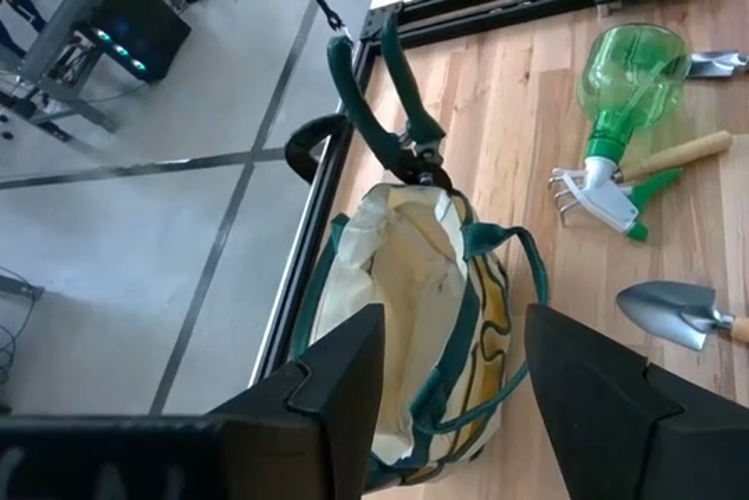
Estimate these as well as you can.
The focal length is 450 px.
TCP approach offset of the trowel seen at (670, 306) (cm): 22
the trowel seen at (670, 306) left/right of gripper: right
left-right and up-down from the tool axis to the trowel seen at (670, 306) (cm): 19 right / 10 down
